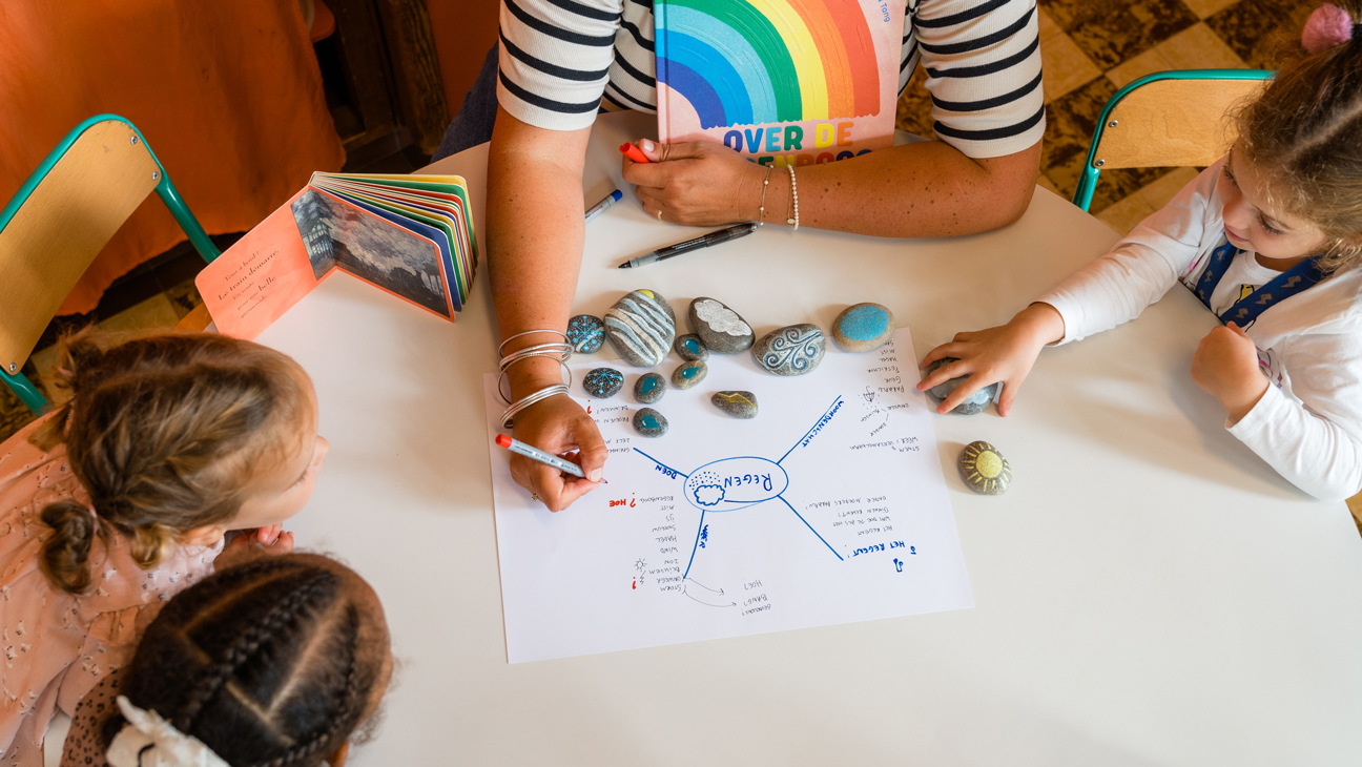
The colorful cardboard book at pixel (348, 242) — how long is it (cm)? I make the colorful cardboard book at pixel (348, 242) about 26.5 centimetres.
Could you tell me the width of the blue marker pen at pixel (541, 455) (cm)? Approximately 0.9 centimetres.
How long is the black pen at pixel (693, 244) physically (cm)? I'd say 15.3 centimetres.
What's the 3D distance the black pen at pixel (693, 244) to the blue marker pen at pixel (541, 455) (cm)? The distance is about 30.3 centimetres.
Give me a length estimate for the white paper sheet at pixel (739, 513). Give it in cm. 40.9 centimetres end to end.
How wide is the black pen at pixel (693, 244) from the gripper's point of view (cm)? I'd say 1.1 centimetres.
